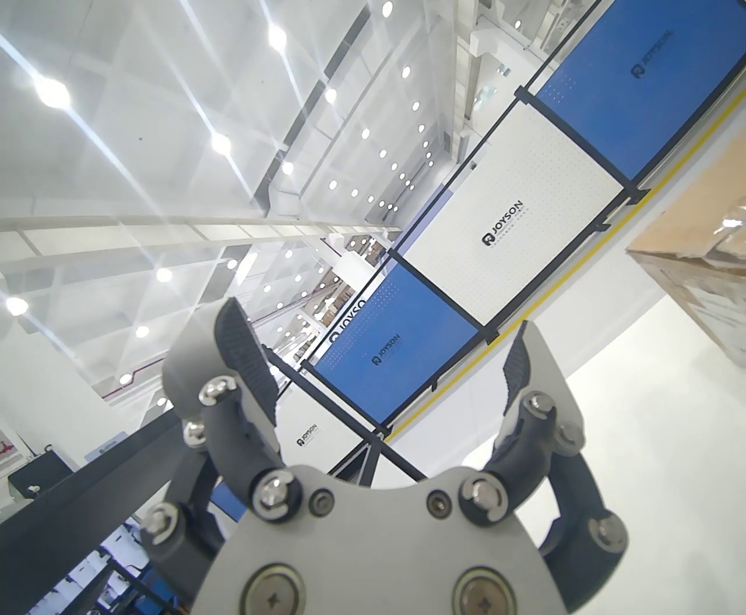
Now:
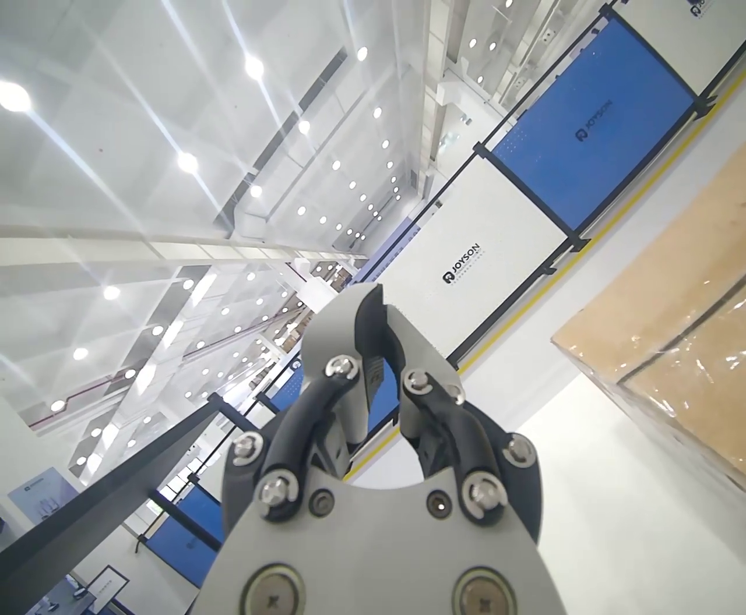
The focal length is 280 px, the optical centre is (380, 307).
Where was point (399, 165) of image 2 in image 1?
[431, 127]
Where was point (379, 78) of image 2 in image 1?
[406, 34]
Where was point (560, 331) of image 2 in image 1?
[639, 237]
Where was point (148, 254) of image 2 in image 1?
[194, 236]
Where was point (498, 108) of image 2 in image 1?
[540, 53]
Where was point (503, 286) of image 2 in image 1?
[550, 246]
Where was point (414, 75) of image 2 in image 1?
[444, 26]
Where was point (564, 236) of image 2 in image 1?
[619, 187]
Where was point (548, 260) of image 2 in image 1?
[600, 215]
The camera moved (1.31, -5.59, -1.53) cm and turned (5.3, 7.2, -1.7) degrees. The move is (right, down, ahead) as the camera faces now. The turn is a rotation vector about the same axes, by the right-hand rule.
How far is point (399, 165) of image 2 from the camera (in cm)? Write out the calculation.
Match in image 1: (431, 127)
Lens distortion: small
With the camera's turn undone = (431, 127) rotated by (-5.3, -7.2, 1.7) degrees = (398, 165)
Disparity in x = 398 - 399 = -1 px, too small to triangulate
Estimated depth: about 1361.6 cm
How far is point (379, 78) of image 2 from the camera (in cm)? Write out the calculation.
Match in image 1: (406, 34)
Lens distortion: too large to triangulate
Estimated depth: about 1017.8 cm
